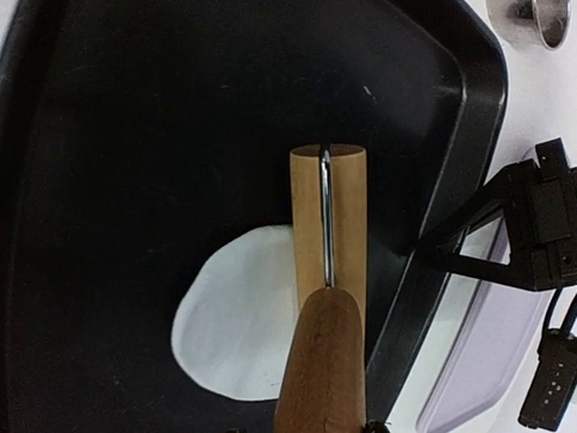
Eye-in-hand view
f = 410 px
Comparing the surface at (576, 2) and the surface at (289, 123), the more distant object is the surface at (576, 2).
Checking the surface at (10, 314) against the surface at (243, 376), the farther from the camera turns out to be the surface at (243, 376).
The surface at (243, 376) lies at a distance from the surface at (192, 209) of about 4 inches.
Of the surface at (464, 167) and the surface at (192, 209), nearest the camera position is the surface at (192, 209).
Looking through the camera, the surface at (243, 42) is about 6 inches away.
The actual distance between the surface at (289, 123) and the surface at (10, 314) is close to 5 inches.
Taking depth into account, the surface at (243, 42) and the surface at (576, 2) are 15 inches apart.
